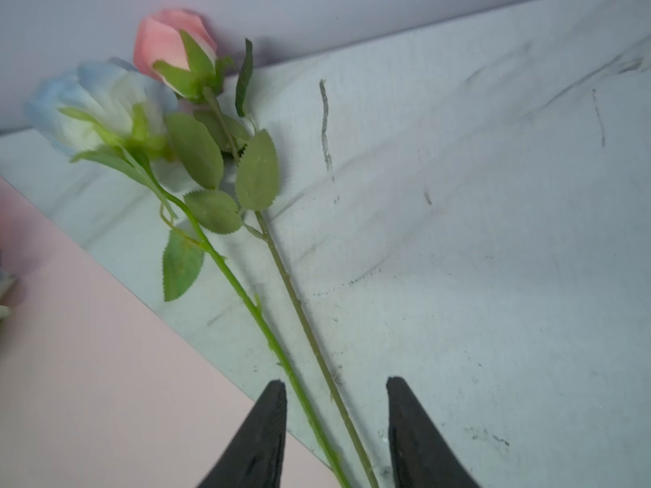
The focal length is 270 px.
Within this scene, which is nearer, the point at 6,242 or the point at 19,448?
the point at 19,448

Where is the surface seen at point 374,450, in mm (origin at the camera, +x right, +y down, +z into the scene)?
(28, 110, 159)

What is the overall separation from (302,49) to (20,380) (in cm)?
33.2

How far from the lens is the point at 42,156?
259 millimetres

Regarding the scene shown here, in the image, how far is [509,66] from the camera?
0.585 feet

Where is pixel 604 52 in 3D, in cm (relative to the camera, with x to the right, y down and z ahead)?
(17.8, -11.5, 16.7)

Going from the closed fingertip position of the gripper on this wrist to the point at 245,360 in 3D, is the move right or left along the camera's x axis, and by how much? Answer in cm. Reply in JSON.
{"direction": "left", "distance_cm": 5.4}

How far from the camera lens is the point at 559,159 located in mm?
163

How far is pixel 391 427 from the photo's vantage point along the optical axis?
0.088 meters

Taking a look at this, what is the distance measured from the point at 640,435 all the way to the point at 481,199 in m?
0.134

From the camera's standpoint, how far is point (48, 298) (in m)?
0.228

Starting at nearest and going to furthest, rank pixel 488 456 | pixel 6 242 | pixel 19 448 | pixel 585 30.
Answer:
pixel 488 456 → pixel 585 30 → pixel 19 448 → pixel 6 242

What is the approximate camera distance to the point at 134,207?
225mm

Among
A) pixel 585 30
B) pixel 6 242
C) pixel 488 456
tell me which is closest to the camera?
pixel 488 456

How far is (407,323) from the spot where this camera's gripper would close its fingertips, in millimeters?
86

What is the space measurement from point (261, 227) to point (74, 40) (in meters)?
0.209

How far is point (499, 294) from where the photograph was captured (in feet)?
0.517

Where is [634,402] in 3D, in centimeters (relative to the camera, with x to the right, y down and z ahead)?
(15.7, 7.5, 13.7)

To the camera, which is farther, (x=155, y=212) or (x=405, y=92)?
(x=155, y=212)

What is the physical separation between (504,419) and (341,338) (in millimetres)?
96

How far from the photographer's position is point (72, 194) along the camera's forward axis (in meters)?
0.242

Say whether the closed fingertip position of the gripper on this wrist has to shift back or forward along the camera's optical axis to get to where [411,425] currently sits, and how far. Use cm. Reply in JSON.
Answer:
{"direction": "back", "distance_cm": 2.5}

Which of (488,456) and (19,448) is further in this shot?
(19,448)

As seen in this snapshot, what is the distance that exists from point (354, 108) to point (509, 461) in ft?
0.724

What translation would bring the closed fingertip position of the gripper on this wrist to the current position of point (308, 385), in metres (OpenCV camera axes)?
(-0.012, 0.034, 0.077)

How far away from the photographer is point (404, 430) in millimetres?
72

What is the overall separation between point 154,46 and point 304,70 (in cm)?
10.7
